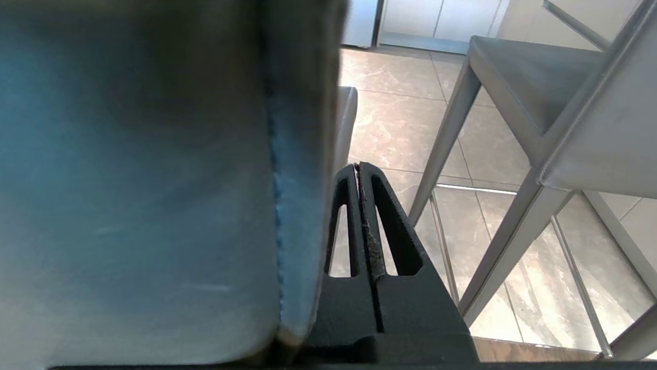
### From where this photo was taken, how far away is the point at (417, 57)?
6.9 ft

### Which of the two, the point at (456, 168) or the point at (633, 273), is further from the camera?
the point at (456, 168)

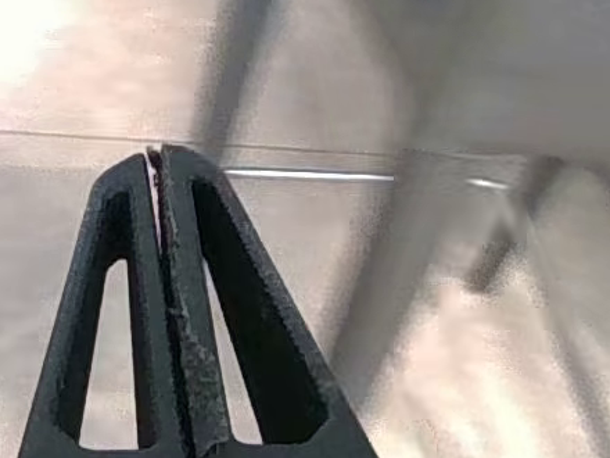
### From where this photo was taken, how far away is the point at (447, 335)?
3.8 ft

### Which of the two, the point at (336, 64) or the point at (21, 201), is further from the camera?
the point at (336, 64)

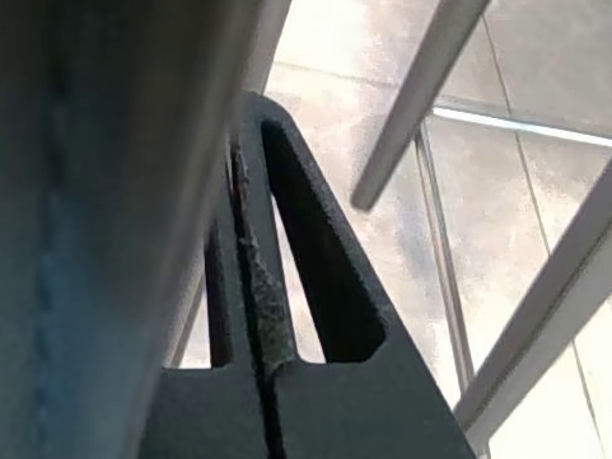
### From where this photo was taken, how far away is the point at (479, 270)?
3.7 ft

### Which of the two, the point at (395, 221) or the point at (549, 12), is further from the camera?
the point at (549, 12)

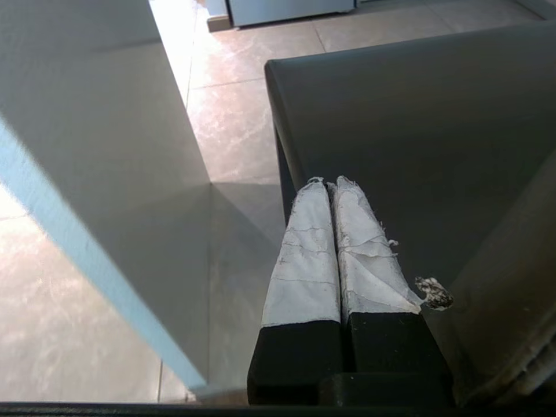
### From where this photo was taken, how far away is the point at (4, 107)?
1.0 ft

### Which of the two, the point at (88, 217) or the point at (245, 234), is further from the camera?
the point at (245, 234)

